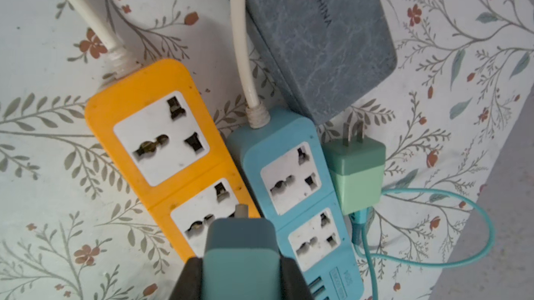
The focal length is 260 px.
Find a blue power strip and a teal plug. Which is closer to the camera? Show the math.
Blue power strip: at (258, 146), depth ≈ 14.2 cm
Teal plug: at (355, 157), depth ≈ 17.8 cm
Comparison: 14.2 < 17.8
Closer: blue power strip
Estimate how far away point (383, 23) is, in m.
0.149
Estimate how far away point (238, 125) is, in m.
0.169
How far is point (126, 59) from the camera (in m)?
0.134
